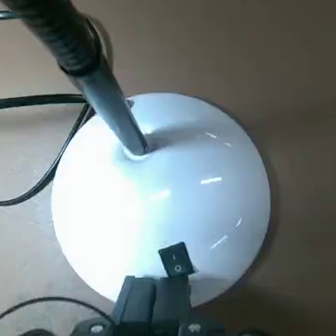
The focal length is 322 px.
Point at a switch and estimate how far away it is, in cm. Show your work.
Position in the image: (175, 260)
Endpoints: (164, 266), (189, 256)
Apparent size = √((189 − 164)² + (266 − 256)²) = 27 px
Actual size ≈ 1.5 cm
Depth = focal length × actual size / apparent size = 322 × 1.5 / 27 = 17.9 cm
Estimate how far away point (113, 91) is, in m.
0.097
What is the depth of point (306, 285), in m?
0.203
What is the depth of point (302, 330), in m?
0.202
